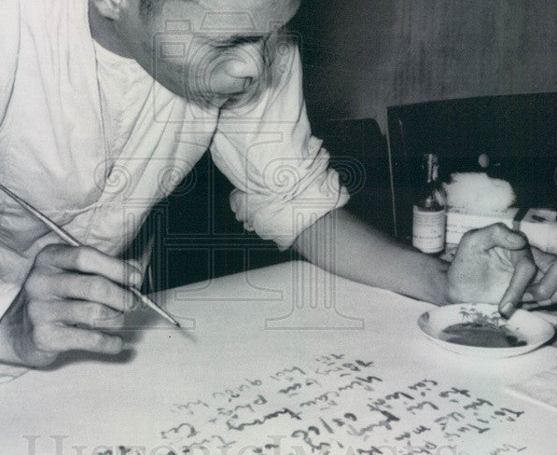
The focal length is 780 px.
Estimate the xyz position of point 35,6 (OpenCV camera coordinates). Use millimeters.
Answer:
(-390, -356, 1221)

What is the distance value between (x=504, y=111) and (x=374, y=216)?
44cm

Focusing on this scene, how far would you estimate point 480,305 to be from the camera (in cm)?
120

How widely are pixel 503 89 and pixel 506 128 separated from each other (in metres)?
1.00

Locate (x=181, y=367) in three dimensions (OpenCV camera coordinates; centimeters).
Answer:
(-13, 18, 104)

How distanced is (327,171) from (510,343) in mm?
547

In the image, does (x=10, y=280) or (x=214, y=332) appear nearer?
(x=214, y=332)

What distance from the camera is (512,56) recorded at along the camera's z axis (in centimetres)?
295

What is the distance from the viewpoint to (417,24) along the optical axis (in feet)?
8.86

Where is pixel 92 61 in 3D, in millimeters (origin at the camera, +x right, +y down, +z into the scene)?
(-306, -275, 1262)

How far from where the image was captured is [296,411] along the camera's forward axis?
3.06 feet

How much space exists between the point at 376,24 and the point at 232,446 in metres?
2.02

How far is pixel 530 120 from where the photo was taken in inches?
85.0

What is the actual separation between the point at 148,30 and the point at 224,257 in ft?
4.42

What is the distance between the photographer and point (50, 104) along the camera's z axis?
50.0 inches

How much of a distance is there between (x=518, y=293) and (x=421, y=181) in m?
0.63

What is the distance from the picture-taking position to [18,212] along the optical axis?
1366 millimetres

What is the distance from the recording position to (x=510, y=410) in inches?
37.2

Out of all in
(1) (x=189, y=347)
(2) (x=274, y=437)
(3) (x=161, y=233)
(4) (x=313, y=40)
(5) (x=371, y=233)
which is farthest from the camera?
(4) (x=313, y=40)

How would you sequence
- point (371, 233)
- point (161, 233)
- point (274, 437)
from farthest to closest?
point (161, 233)
point (371, 233)
point (274, 437)

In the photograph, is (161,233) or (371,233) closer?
(371,233)

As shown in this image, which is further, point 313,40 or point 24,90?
point 313,40

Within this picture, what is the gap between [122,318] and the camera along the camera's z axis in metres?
1.02
